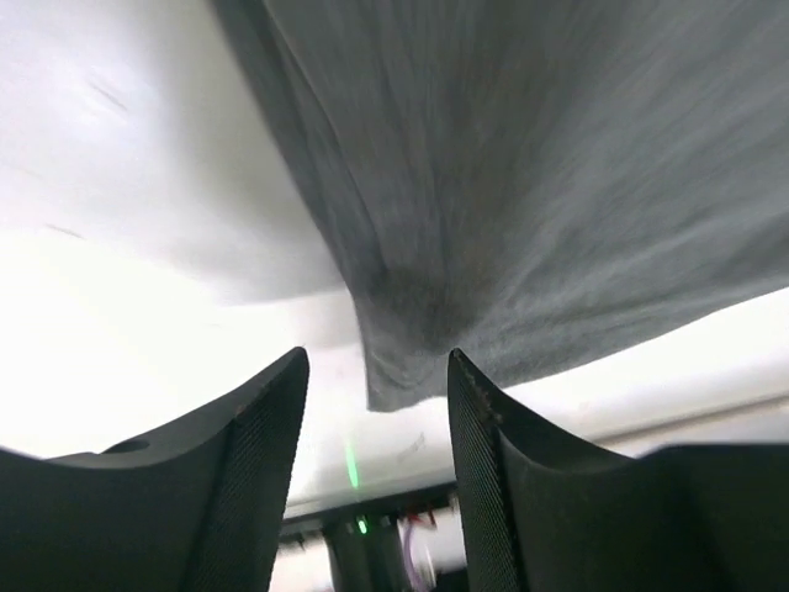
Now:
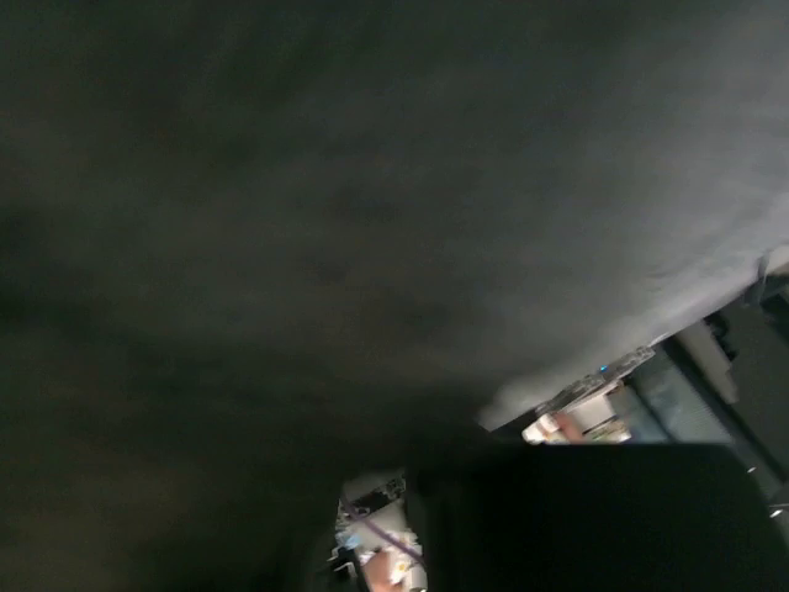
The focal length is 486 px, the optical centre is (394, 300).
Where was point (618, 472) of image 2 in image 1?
on the gripper
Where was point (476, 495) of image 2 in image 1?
on the gripper
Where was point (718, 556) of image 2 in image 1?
on the gripper
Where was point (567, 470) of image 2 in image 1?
on the gripper
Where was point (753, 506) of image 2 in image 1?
on the gripper
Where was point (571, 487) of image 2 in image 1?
on the gripper
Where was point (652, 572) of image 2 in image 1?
on the gripper
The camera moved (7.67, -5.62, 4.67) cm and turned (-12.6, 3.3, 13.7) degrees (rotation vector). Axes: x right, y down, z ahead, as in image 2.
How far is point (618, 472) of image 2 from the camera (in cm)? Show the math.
Match in image 1: it moves with the camera, so can't triangulate
Depth ~ 3.3 cm
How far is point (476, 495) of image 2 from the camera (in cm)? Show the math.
Match in image 1: it moves with the camera, so can't triangulate
Depth ~ 4.1 cm
